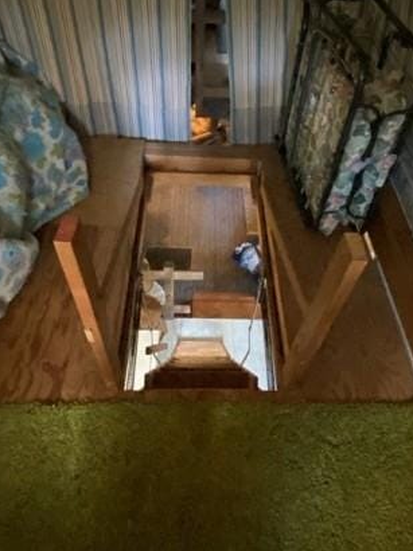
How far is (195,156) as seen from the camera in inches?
96.0

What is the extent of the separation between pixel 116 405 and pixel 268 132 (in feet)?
5.36

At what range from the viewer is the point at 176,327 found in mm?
3408

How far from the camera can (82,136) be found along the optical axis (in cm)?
246

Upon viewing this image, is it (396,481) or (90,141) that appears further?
(90,141)

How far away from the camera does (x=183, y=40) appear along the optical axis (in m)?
2.14

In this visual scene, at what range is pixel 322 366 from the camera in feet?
5.36

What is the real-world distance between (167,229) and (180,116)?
1524 millimetres

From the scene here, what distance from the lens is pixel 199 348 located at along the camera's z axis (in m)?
3.26

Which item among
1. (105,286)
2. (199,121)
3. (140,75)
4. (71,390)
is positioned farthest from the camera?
(199,121)

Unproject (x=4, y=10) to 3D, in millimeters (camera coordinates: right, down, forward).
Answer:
(-845, -1118, 2041)

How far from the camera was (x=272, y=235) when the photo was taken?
2210 millimetres

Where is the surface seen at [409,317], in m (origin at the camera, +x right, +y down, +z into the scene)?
(0.75, 0.15, 1.72)

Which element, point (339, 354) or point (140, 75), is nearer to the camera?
point (339, 354)

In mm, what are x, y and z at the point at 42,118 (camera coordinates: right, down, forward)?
(-662, -636, 1964)

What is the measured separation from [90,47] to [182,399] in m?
1.61

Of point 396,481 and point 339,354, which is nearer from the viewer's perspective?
point 396,481

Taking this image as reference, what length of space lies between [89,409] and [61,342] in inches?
11.6

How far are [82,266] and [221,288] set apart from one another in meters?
2.52

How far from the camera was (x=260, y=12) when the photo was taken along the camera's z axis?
6.76ft

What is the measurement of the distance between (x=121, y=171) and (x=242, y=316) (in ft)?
4.79

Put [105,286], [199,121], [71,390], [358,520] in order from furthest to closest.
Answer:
[199,121]
[105,286]
[71,390]
[358,520]

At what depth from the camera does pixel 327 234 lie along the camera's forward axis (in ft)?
6.64
